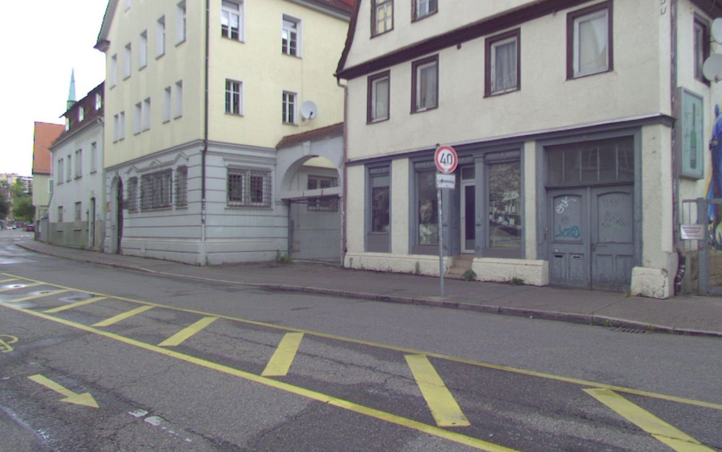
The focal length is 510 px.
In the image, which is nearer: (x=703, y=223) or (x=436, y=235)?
(x=703, y=223)

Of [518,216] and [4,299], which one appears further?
[518,216]

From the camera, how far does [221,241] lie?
64.3 ft

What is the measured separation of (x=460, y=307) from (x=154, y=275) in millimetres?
11275

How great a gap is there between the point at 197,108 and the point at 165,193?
4595 mm

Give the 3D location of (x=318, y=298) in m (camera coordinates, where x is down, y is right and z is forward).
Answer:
(1.58, -0.95, 11.45)

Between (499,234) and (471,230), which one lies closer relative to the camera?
(499,234)

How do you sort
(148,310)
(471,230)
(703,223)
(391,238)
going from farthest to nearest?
(391,238)
(471,230)
(703,223)
(148,310)

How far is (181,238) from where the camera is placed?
20207 millimetres

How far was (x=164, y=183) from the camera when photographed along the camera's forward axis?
70.9 ft

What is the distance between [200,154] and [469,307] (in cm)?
1289

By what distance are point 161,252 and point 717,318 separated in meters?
19.4

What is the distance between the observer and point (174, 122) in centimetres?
2057

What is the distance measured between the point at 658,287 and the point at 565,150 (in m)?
3.71

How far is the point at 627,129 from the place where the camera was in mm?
10888

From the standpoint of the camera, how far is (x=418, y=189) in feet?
50.9

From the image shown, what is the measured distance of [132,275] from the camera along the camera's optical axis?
17.4 meters

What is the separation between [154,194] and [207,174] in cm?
464

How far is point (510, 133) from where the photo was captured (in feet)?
42.6

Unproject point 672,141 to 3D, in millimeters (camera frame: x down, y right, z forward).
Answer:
(-1742, 6604, 10706)

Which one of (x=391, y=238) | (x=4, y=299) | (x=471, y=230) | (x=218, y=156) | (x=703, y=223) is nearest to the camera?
(x=4, y=299)

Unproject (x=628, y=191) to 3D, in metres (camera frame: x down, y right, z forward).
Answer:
(-0.74, 5.82, 11.05)

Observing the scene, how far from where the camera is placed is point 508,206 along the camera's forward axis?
1327cm
